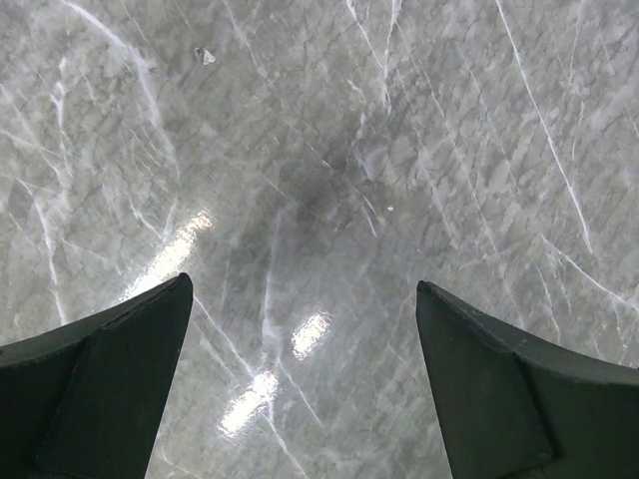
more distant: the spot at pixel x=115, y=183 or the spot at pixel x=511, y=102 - the spot at pixel x=511, y=102
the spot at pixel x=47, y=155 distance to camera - 9.5 inches
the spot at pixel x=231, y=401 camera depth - 10.6 inches
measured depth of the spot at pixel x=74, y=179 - 9.6 inches
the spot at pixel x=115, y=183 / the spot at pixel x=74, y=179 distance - 1.0 inches
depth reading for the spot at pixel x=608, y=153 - 12.2 inches
